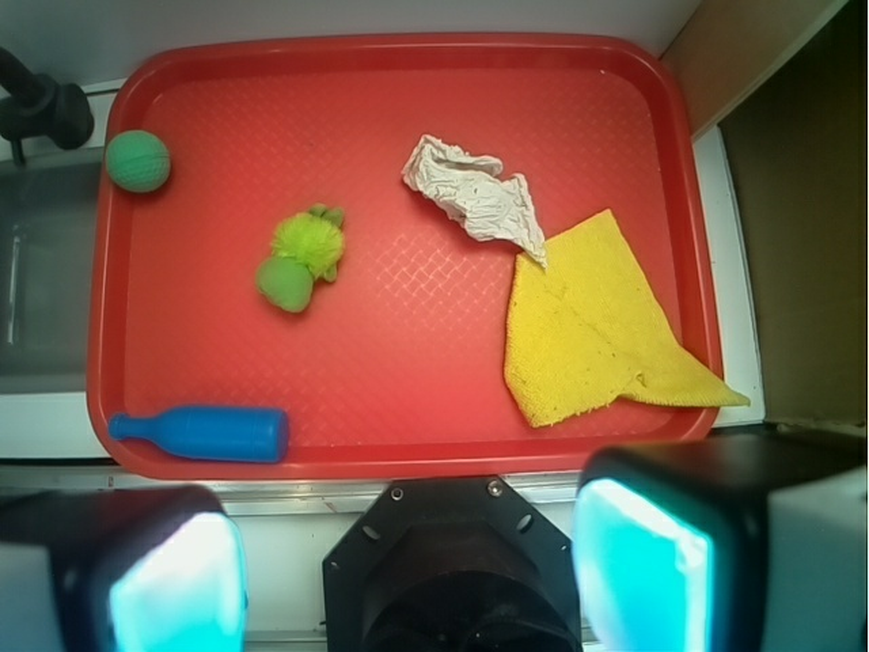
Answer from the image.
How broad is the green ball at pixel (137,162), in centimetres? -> Somewhere near 4.0 centimetres.
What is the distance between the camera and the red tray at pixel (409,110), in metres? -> 0.300 metres, roughly.
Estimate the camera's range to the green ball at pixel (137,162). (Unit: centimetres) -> It's roughly 27.1 centimetres from the lens.
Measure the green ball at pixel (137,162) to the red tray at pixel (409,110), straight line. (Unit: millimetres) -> Approximately 179 millimetres.
